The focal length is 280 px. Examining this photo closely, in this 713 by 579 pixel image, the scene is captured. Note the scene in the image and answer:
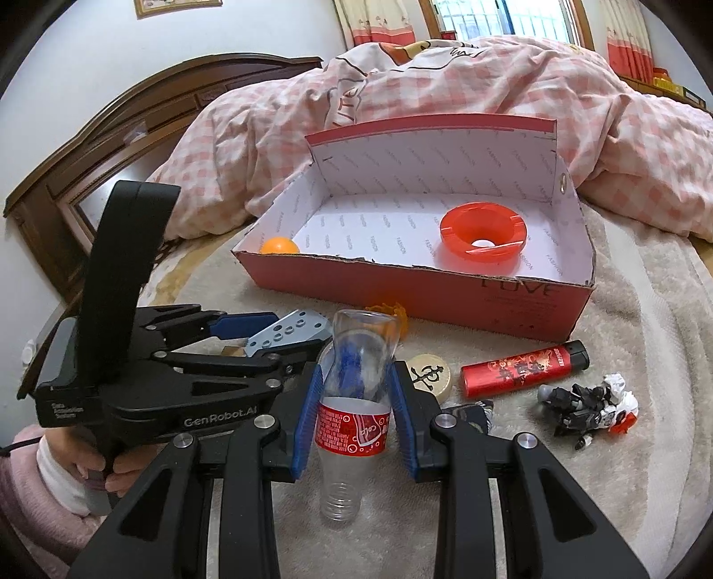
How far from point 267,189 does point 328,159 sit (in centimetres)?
12.4

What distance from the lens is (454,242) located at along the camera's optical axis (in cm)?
18.9

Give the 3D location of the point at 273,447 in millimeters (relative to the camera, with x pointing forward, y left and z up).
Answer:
(66, 23, -42)

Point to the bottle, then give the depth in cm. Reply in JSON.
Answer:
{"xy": [354, 401], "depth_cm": 9.8}

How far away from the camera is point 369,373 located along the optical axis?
10.4cm

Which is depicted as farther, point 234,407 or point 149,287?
point 149,287

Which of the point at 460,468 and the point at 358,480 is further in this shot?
the point at 358,480

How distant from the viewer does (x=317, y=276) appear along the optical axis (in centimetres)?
19.9

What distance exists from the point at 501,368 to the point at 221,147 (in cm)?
48.0

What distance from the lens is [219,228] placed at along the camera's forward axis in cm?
43.7

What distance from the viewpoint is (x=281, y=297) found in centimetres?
24.6

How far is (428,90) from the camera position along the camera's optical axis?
0.770 feet

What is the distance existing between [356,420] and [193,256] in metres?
0.453

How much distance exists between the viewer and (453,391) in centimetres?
14.3

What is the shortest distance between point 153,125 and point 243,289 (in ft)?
3.597

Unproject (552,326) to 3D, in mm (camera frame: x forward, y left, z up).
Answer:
(132, -116, -16)

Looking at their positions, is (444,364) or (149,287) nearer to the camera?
(444,364)

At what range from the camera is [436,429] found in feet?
0.229
